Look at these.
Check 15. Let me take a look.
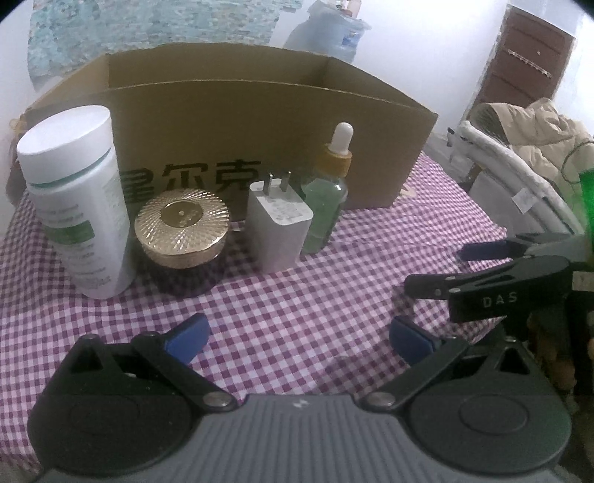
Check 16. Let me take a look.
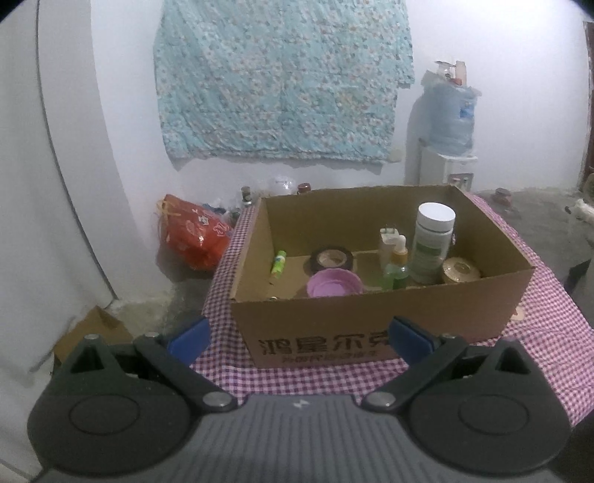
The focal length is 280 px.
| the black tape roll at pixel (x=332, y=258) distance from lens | 45.6 cm. |
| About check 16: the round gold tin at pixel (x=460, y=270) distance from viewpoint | 34.9 cm. |
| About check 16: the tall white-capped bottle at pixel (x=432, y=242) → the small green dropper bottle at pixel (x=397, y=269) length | 7.2 cm. |
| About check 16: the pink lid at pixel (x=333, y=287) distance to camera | 40.7 cm. |
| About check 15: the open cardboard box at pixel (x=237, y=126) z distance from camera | 15.2 cm. |
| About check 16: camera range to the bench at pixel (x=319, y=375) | 28.5 cm. |
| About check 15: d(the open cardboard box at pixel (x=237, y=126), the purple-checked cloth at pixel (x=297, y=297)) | 11.5 cm. |
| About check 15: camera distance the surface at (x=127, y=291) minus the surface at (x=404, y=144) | -6.6 cm. |
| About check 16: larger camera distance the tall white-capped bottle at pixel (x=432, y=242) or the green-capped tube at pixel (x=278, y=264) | The green-capped tube. |
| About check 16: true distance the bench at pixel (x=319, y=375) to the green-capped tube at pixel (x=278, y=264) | 20.5 cm. |
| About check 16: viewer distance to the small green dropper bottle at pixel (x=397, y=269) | 33.8 cm. |
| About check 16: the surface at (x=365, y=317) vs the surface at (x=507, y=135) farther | The surface at (x=507, y=135). |
